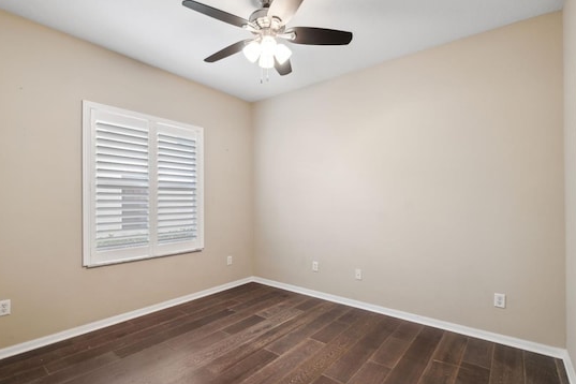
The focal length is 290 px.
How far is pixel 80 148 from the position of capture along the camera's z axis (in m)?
2.81

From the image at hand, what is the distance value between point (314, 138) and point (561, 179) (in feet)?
8.15

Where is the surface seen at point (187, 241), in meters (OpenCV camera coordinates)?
(-1.31, 0.65, 3.75)

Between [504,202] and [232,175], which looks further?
[232,175]

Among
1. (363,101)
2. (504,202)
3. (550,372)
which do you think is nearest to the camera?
(550,372)

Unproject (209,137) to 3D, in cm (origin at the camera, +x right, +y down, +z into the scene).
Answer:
(-110, -76, 407)

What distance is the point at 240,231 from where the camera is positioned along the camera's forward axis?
4.49m

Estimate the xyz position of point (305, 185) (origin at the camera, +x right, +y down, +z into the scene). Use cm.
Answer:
(23, -9, 406)

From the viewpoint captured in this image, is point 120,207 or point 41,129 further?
point 120,207

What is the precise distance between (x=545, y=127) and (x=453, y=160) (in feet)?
2.32

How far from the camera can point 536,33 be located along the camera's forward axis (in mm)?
2542

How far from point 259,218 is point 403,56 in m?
2.91

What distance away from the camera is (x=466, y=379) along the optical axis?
2142 millimetres

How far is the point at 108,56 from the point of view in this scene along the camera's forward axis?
9.92ft

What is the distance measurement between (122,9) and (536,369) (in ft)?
14.2

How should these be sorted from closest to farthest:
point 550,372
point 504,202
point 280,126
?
1. point 550,372
2. point 504,202
3. point 280,126

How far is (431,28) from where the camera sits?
272 centimetres

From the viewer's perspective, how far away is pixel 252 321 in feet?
10.2

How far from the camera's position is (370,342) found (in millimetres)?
2679

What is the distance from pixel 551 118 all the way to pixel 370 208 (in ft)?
5.72

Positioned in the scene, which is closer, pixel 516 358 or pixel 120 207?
pixel 516 358

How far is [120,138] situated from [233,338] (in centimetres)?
236

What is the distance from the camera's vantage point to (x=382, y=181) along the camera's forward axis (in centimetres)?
336
